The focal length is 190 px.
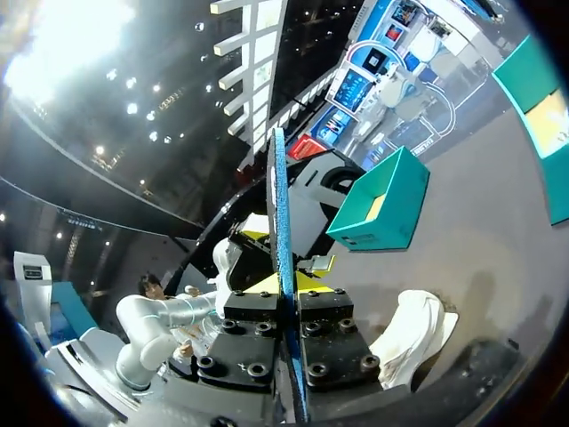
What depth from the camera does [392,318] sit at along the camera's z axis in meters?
0.319

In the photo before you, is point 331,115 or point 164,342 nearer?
point 164,342

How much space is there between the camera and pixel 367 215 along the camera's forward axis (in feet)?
2.721

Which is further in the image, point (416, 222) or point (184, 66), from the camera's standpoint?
point (184, 66)

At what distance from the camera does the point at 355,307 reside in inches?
18.73

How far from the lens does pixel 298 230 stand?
2.762 metres

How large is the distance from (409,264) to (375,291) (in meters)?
0.123

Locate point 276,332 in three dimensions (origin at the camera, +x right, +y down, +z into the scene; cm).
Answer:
(-0.5, 5.4, 6.7)

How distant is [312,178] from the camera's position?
2934 mm

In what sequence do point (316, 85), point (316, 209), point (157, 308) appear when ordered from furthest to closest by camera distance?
point (316, 85)
point (316, 209)
point (157, 308)

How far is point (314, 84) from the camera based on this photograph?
5.977 meters

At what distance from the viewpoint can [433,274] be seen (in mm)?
291

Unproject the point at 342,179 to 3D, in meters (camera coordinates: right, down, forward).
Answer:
(0.882, -0.425, 2.979)

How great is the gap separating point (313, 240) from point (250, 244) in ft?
8.521

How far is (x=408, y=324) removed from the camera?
0.651ft

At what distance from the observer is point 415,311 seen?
192 mm

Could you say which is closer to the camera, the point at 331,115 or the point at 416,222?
the point at 416,222

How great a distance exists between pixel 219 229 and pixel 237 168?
147.35 inches

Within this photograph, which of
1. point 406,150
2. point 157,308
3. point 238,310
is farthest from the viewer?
point 406,150

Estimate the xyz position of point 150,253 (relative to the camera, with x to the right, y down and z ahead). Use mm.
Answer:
(-4089, 1444, 4367)

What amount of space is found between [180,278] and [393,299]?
294.8cm

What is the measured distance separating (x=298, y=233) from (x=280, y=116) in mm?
5055

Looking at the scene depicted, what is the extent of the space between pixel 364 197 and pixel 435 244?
1.735 feet
